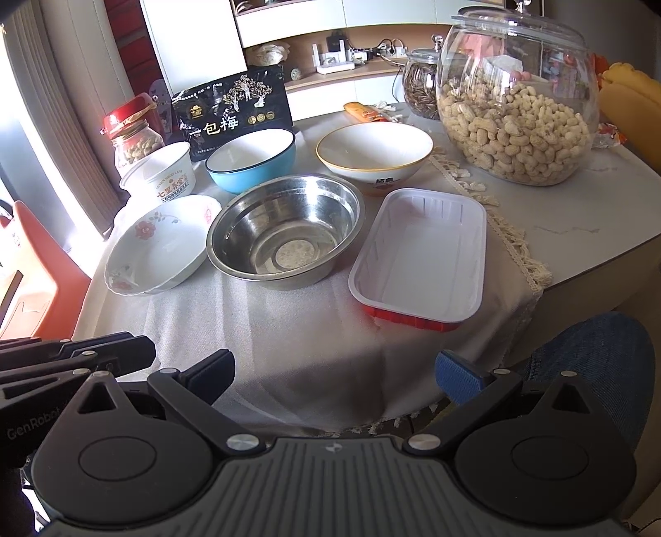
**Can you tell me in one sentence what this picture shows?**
A black two-jawed gripper faces a cloth-covered table holding several bowls, a metal basin, a white rectangular tray, a dark printed package and glass jars.

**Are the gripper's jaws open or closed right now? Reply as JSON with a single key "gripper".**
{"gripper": "open"}

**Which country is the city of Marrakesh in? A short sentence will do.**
Marrakesh is in Morocco.

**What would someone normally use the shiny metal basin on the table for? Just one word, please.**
Washing

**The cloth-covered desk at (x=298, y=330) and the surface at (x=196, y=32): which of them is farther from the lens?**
The surface at (x=196, y=32).

